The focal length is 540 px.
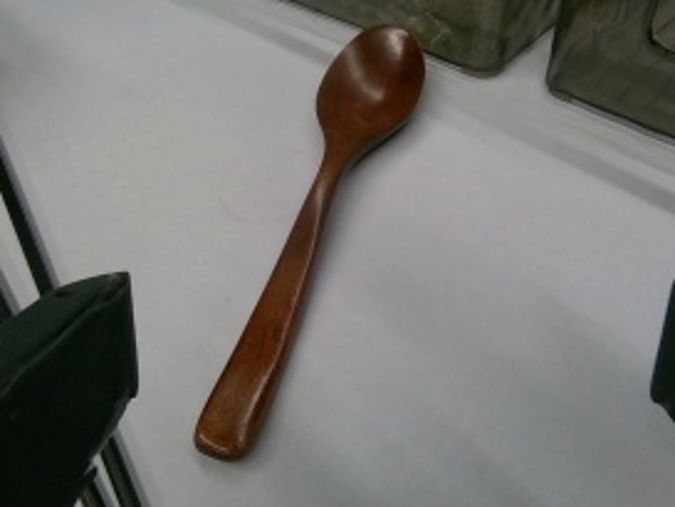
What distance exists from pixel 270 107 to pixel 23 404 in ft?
0.610

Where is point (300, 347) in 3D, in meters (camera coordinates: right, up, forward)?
(-0.011, -0.027, 0.157)

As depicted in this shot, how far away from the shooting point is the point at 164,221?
0.196 meters

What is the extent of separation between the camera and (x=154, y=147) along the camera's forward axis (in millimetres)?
224

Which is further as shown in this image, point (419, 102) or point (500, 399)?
point (419, 102)

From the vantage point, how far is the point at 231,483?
0.137 metres

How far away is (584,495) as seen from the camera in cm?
12.3

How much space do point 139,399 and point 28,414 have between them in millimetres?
98

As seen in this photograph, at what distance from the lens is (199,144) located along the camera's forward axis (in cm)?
22.1

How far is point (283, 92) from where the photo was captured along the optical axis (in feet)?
0.767

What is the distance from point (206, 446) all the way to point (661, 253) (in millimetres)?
141

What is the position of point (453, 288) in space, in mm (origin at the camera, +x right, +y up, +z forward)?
(35, -10, 162)

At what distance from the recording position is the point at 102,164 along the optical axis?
22.1cm

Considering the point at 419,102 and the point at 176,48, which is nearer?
the point at 419,102

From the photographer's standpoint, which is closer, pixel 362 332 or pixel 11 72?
pixel 362 332

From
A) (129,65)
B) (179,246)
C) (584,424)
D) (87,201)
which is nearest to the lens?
(584,424)

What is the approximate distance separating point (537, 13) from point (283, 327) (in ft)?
0.570

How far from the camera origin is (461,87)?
0.721ft

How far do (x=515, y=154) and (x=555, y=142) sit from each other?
1.5cm

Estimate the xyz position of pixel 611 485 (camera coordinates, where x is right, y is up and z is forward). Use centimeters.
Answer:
(6.4, -5.4, 12.4)

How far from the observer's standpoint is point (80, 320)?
72 millimetres

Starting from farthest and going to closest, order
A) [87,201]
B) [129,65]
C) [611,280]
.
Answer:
[129,65] → [87,201] → [611,280]

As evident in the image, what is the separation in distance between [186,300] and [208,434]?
50 mm
